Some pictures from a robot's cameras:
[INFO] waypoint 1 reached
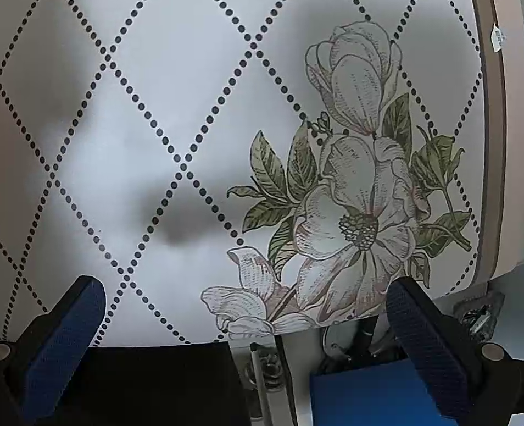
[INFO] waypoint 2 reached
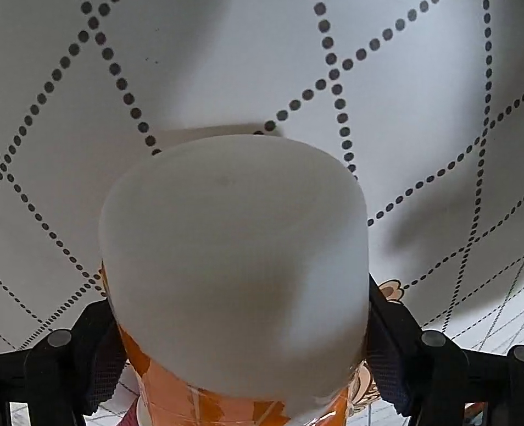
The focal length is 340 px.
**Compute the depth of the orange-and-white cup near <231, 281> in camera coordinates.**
70 mm

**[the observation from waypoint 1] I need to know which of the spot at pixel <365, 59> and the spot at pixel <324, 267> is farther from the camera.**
the spot at pixel <324, 267>

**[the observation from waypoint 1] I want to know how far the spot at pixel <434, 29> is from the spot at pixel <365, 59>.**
52 mm

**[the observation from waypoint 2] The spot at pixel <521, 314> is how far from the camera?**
246 mm

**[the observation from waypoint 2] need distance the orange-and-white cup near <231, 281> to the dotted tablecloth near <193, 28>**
69 mm

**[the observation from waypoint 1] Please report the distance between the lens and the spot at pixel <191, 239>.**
182 mm

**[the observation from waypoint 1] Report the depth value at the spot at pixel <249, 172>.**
175 mm

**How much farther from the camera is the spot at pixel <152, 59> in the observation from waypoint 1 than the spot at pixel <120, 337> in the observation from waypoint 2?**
63 mm

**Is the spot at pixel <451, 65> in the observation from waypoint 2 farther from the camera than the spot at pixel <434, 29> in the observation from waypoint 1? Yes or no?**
no

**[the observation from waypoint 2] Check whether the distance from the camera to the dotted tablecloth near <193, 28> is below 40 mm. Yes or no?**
no

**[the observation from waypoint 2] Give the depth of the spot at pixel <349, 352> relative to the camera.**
86 mm

